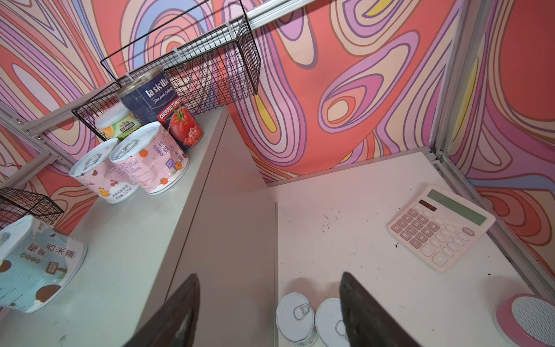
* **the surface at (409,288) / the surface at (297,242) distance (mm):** 250
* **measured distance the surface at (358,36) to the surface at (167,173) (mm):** 477
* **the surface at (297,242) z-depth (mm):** 529
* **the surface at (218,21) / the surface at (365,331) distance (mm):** 549
